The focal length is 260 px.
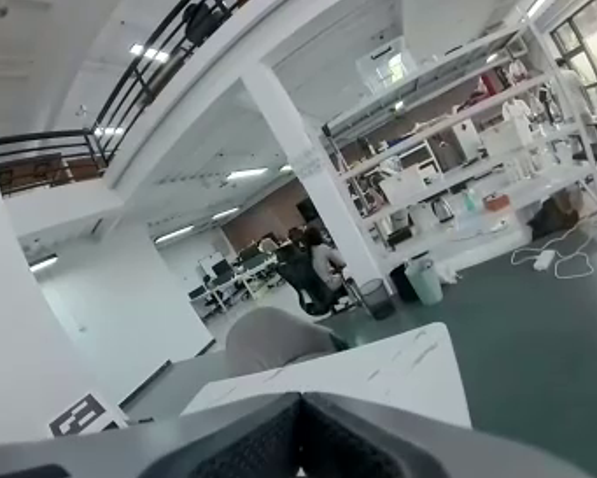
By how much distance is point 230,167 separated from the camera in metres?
4.766

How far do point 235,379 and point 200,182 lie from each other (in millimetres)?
4270

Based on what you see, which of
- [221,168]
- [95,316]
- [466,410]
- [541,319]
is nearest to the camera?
[466,410]

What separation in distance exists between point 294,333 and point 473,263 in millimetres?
1804

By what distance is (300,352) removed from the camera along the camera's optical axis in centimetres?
102.3

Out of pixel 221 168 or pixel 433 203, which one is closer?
pixel 433 203

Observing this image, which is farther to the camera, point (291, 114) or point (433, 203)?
point (433, 203)

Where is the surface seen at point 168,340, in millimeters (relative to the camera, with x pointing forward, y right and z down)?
(4096, -2254, 1723)

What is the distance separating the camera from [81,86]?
4403mm

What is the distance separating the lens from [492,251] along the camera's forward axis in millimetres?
2137

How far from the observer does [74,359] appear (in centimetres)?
96.8

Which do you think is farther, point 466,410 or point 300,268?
point 300,268

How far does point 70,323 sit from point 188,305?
2063mm

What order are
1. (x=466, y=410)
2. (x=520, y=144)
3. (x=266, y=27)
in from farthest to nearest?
(x=266, y=27)
(x=520, y=144)
(x=466, y=410)

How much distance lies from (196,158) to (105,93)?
375.6cm

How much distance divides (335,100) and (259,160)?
5.945 ft

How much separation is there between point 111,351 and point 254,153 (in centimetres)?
427.3

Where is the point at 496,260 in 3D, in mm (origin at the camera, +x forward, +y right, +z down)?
(1815, 1572, 137)

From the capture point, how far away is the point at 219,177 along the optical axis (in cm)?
471.1

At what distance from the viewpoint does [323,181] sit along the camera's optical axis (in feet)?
7.036

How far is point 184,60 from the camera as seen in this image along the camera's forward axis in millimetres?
2589

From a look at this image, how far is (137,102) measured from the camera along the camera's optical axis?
3.013 meters

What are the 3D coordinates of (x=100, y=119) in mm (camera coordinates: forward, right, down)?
(3059, -2716, -1707)
